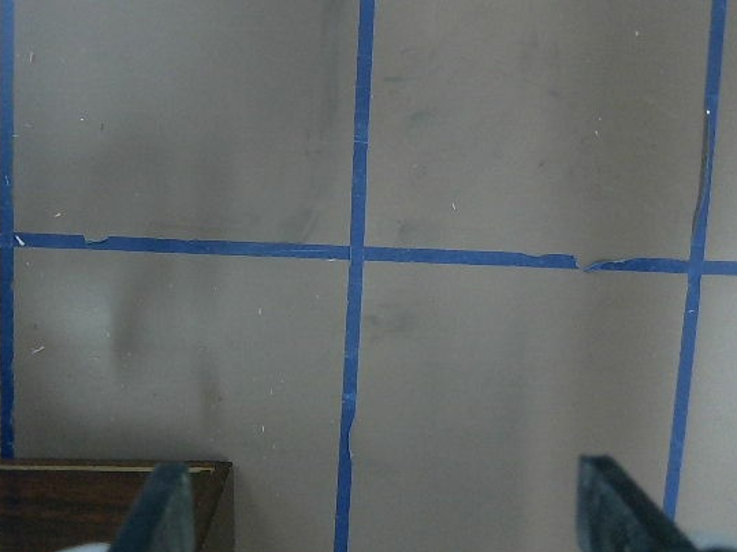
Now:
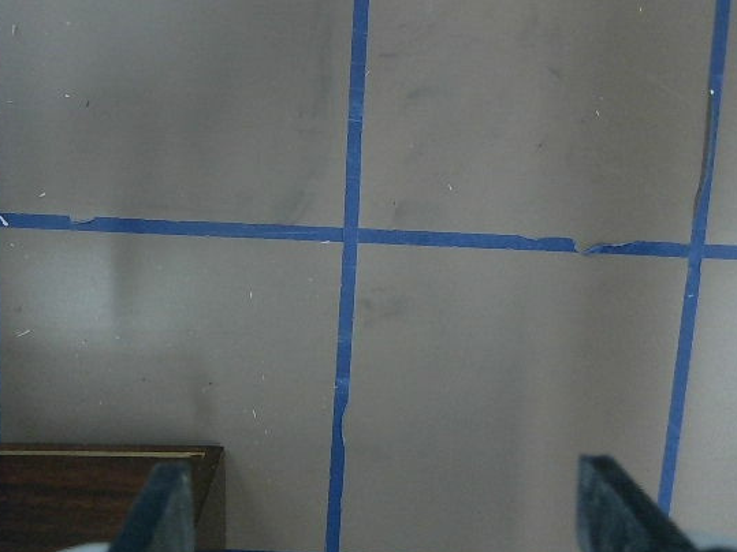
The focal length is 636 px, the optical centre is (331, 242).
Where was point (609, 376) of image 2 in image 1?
[611, 391]
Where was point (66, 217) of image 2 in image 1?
[80, 237]
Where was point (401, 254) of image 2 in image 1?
[406, 271]
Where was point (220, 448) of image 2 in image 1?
[229, 464]
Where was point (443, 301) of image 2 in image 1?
[448, 317]
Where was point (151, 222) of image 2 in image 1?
[162, 240]
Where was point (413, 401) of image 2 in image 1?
[419, 415]
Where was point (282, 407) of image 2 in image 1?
[290, 422]
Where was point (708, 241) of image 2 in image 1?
[707, 257]
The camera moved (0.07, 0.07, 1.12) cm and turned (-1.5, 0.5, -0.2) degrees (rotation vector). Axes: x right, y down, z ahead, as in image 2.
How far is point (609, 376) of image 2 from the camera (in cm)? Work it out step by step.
In image 1: (611, 391)
Lens distortion: small
Corrected for the turn = (611, 391) rotated by (1.5, -0.5, 0.2) degrees = (602, 374)
Disparity in x = 602 - 609 = -7 px, too small to triangulate
Depth by eye ≈ 44.6 cm
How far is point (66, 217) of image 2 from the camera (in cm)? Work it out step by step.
In image 1: (80, 237)
Lens distortion: small
Corrected for the turn = (80, 237) rotated by (1.5, -0.5, 0.2) degrees = (73, 219)
Disparity in x = 73 - 66 = 7 px, too small to triangulate
Depth by eye ≈ 42.8 cm
